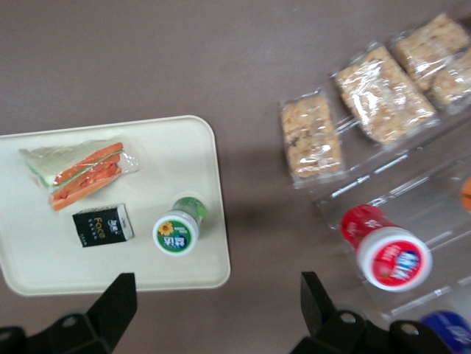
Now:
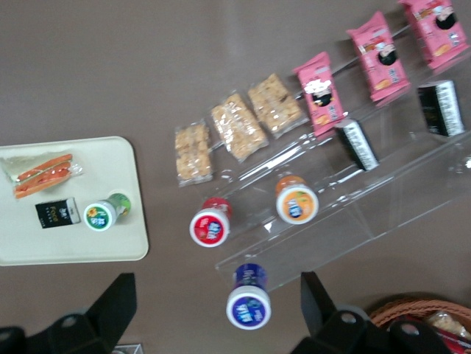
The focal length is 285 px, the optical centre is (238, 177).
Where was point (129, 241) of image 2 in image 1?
[203, 262]
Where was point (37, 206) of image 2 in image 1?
[75, 217]
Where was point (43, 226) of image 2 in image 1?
[84, 245]
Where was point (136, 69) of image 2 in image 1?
[221, 15]
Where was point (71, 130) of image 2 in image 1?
[122, 108]
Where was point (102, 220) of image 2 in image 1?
[181, 240]
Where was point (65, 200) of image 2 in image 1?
[115, 209]
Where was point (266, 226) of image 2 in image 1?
hidden
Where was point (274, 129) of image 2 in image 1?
[452, 99]
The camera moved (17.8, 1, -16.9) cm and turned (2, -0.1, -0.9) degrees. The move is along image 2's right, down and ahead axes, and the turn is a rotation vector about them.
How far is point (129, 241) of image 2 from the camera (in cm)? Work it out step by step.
Match in image 1: (203, 262)
Lens distortion: small
Without the rotation = (203, 262) rotated by (-2, 0.1, 0.9) degrees = (202, 272)
Shift in x = 202 - 129 = 73 px
Pixels from centre = 202 - 238 = -36 px
Depth = (focal length * move right - pixels from centre * move ahead) / shift = (285 * 17.8 - (-36) * (-16.9)) / 73 = (5073 - 608.4) / 73 = 4464.6 / 73 = 61.2 cm
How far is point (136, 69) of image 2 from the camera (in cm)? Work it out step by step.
Match in image 1: (221, 15)
Lens distortion: small
Without the rotation = (221, 15) rotated by (-2, 0.1, 0.9) degrees = (224, 28)
Shift in x = 224 - 136 = 88 px
Pixels from centre = 224 - 238 = -14 px
Depth = (focal length * move right - pixels from centre * move ahead) / shift = (285 * 17.8 - (-14) * (-16.9)) / 88 = (5073 - 236.6) / 88 = 4836.4 / 88 = 55.0 cm
